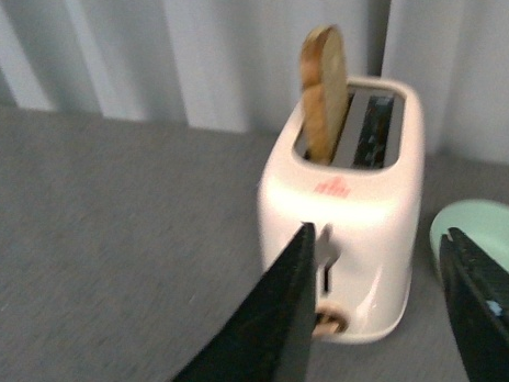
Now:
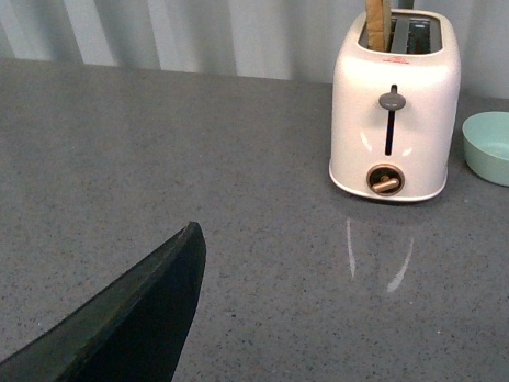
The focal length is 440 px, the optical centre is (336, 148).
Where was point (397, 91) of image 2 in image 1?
[331, 236]
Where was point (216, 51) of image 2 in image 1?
[164, 98]
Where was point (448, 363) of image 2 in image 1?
out of view
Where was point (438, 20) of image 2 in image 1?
[403, 98]
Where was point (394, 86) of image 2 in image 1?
[327, 228]
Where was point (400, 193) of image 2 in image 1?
[344, 335]
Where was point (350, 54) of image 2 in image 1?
[278, 175]
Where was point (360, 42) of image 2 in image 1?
[296, 147]
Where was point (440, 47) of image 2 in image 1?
[396, 156]
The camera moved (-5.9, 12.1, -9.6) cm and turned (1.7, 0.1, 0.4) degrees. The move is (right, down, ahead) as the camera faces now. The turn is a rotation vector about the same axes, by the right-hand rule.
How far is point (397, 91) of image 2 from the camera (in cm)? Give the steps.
Match in image 1: (331, 236)
Lens distortion: small
Corrected for the turn = (331, 236) rotated by (-1.7, -0.1, -0.4) degrees = (331, 250)
Disparity in y = 250 − 91 = 159 px
Pixels from centre = 250 − 148 = 102 px
Depth = (focal length × move down − pixels from centre × move ahead) / disparity = (440 × 12.1 − 102 × (-9.6)) / 159 = (5324 − (-979.2)) / 159 = 6303.2 / 159 = 39.6 cm
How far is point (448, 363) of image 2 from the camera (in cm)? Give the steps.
Match in image 1: out of view, so can't triangulate
Depth ≈ 32.6 cm
